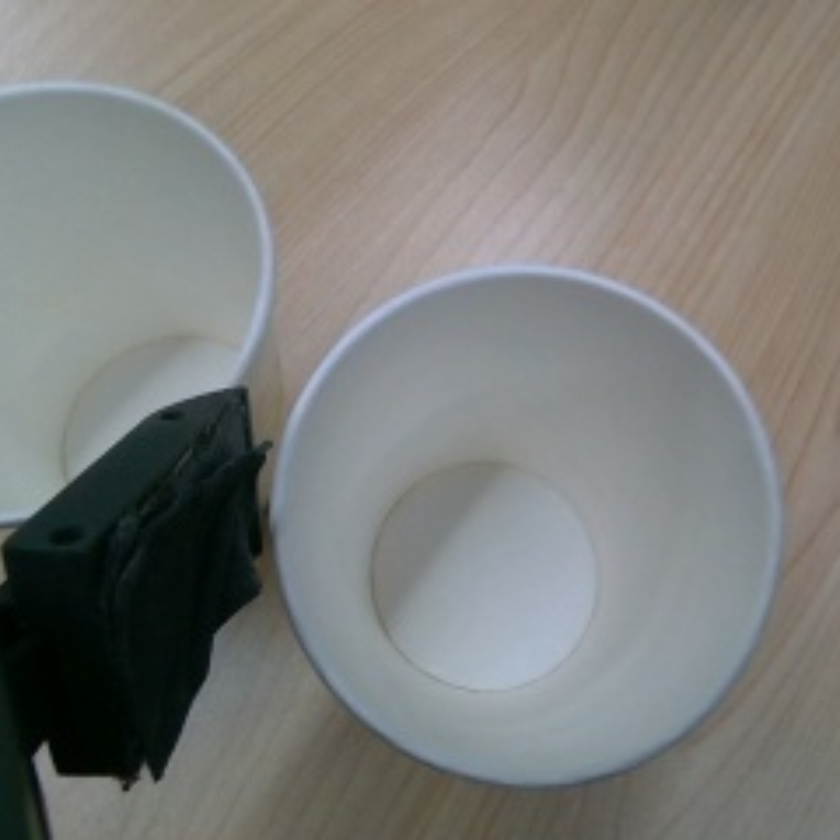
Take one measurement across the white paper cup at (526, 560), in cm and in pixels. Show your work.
Physical size: about 6.6 cm
Endpoints: (526, 267), (526, 782)
Size in pixels = 782 - 267 = 515 px
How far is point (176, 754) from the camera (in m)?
0.16
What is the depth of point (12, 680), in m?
0.06
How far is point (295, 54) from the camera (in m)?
0.23
